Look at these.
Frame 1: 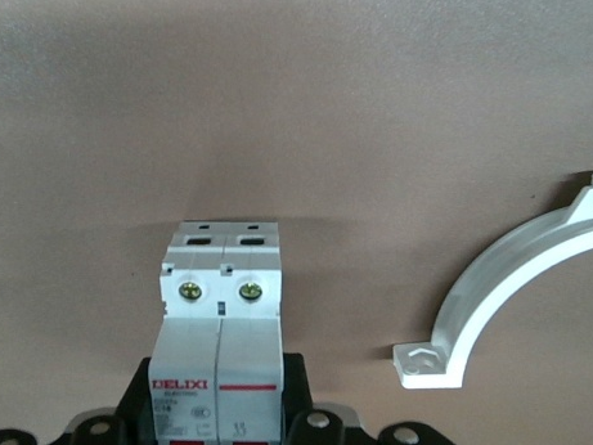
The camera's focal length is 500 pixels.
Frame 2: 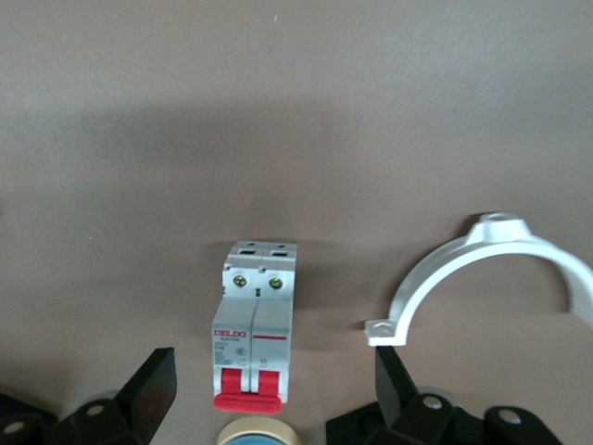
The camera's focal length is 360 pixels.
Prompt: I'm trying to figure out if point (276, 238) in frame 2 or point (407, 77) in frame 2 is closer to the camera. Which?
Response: Point (407, 77) in frame 2.

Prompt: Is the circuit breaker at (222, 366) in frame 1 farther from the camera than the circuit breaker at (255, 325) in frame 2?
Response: No.

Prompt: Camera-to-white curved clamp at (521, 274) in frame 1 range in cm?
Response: 17.2cm.

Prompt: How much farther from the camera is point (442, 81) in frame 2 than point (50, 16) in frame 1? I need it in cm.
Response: 3.2cm.

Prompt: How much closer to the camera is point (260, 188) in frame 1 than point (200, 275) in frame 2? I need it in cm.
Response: 4.7cm.

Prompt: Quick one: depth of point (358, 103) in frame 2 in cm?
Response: 19.0cm.

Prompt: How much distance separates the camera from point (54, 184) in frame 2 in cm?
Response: 20.9cm.

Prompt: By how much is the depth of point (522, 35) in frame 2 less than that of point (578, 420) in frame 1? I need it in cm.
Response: 4.7cm.

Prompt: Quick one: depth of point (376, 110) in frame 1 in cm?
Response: 16.9cm.

